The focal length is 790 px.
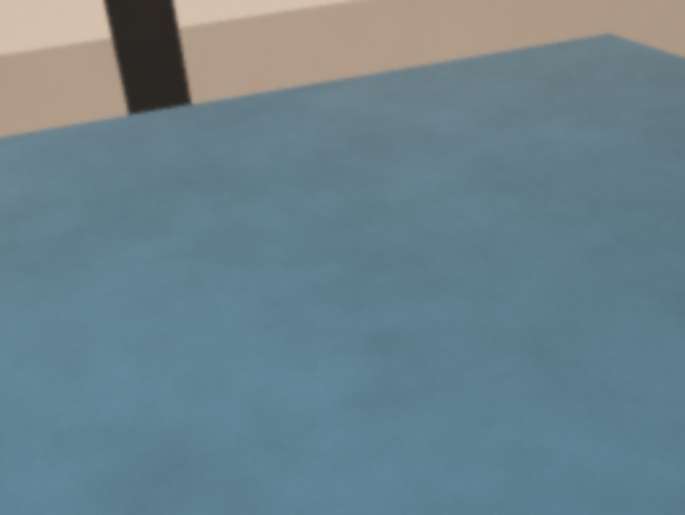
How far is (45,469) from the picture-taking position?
0.738 feet

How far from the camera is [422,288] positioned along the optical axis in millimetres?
307

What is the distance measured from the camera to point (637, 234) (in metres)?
0.335

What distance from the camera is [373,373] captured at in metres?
0.258

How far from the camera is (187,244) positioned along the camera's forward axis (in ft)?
1.178

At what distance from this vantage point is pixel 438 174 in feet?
1.346

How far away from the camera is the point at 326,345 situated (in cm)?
27.5

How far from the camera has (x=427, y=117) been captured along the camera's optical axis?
0.493 m

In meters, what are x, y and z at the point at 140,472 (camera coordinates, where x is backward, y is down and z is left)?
(-0.221, 0.062, 0.059)

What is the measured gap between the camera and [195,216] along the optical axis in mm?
388

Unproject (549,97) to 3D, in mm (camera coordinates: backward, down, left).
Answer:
(-509, -95, -125)
